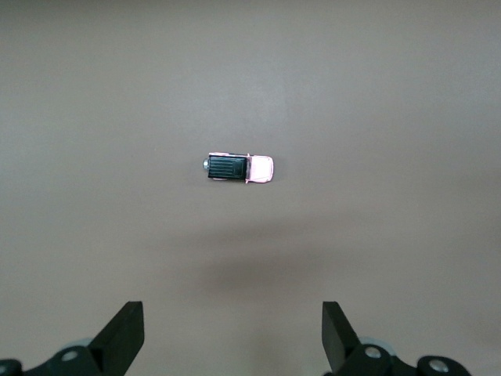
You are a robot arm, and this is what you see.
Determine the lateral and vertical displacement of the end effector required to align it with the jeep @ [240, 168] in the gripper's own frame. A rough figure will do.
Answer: left: 0.01 meters, up: 0.07 meters
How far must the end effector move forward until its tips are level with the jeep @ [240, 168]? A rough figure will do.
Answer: ~0.41 meters
